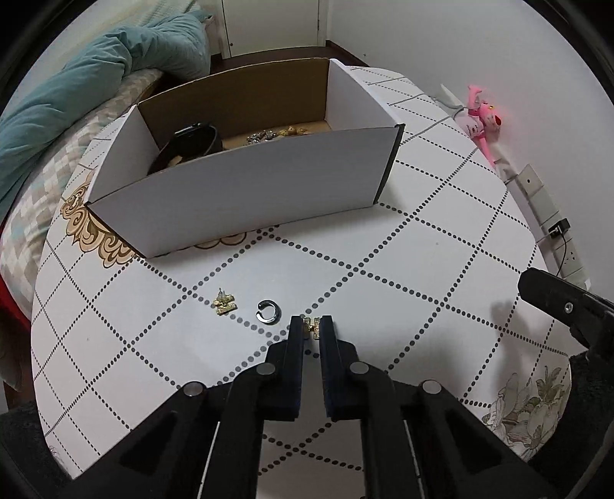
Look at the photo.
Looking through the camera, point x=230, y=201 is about 0.122 metres away.
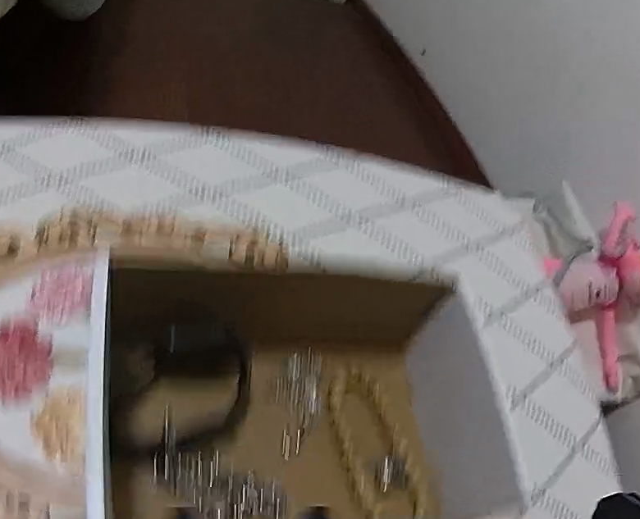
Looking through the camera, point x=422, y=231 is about 0.394 metres away.
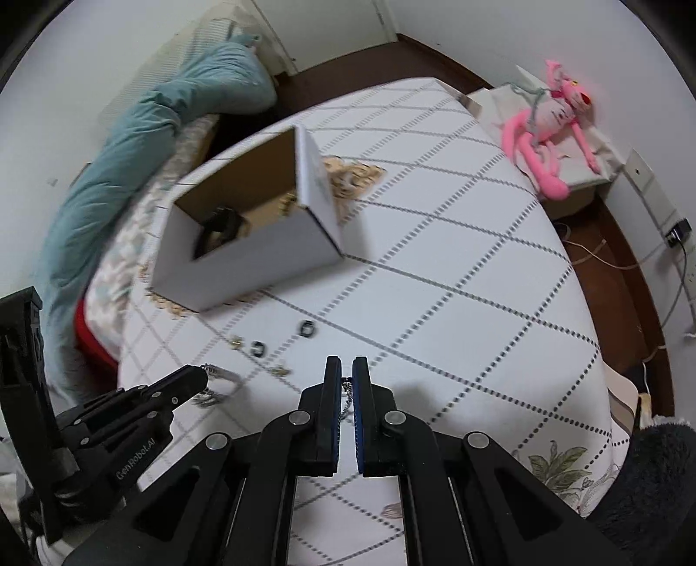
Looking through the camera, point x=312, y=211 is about 0.167 metres away.
